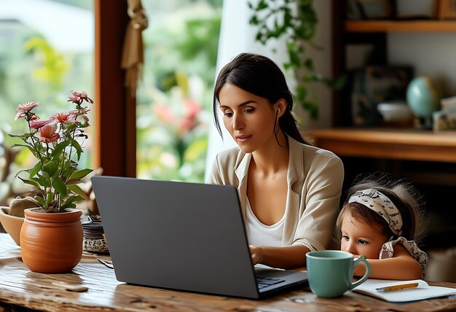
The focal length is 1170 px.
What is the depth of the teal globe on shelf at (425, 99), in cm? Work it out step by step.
Endpoints: (423, 75), (423, 129)
Real span ≈ 25.6 cm
Span in the image = 129 - 75 = 54 px
Depth = focal length · real span / span in the image = 1170 · 25.6 / 54 = 554.7 cm
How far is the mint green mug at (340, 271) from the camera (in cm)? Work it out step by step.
Endpoints: (306, 272), (370, 272)
Real span ≈ 12.8 cm
Span in the image = 370 - 306 = 64 px
Depth = focal length · real span / span in the image = 1170 · 12.8 / 64 = 234.0 cm
